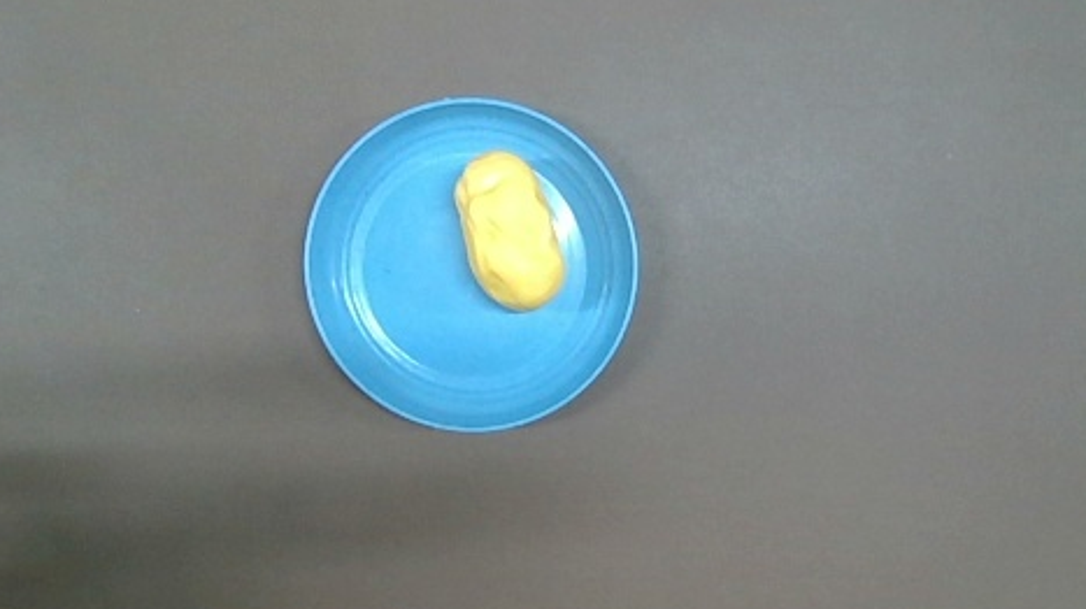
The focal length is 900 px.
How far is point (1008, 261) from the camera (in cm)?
57.1
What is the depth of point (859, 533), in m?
0.59
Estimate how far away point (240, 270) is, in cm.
55.1
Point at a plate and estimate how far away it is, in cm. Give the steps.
Location: (412, 328)
Endpoints: (305, 264), (638, 264)
Size in pixels = 638 - 305 = 333 px
True size ≈ 19.8 cm
Distance from the camera = focal length · true size / size in pixels = 900 · 19.8 / 333 = 53.5 cm
